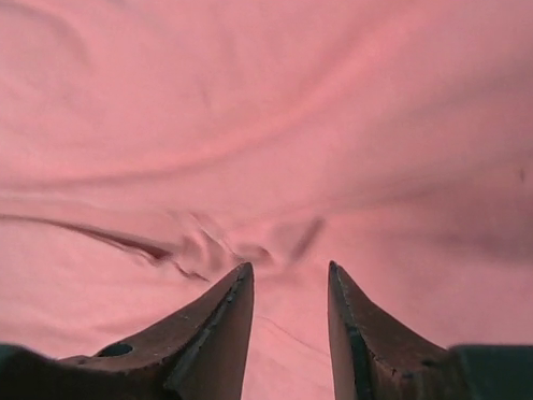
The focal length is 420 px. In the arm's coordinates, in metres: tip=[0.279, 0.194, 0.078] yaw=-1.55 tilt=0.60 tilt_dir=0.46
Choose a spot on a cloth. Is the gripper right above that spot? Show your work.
Cloth: at (420, 127)
Spot straight below the gripper: (333, 217)
Error right in the picture ~ 0.039 m
Error up in the picture ~ 0.045 m
Picture right, in the arm's axes = (cos(yaw), sin(yaw)) = (cos(-1.55), sin(-1.55)) = (0.021, -1.000)
Picture up, in the arm's axes = (-sin(yaw), cos(yaw)) = (1.000, 0.021)
Move = error right * picture right + error up * picture up = 0.039 * (0.021, -1.000) + 0.045 * (1.000, 0.021) = (0.046, -0.038) m
New position = tip + move = (0.279, 0.194) + (0.046, -0.038) = (0.325, 0.156) m
Distance to move = sqrt(0.046**2 + (-0.038)**2) = 0.060 m
Lined up (within 0.02 m)? 0.060 >= 0.02, so no
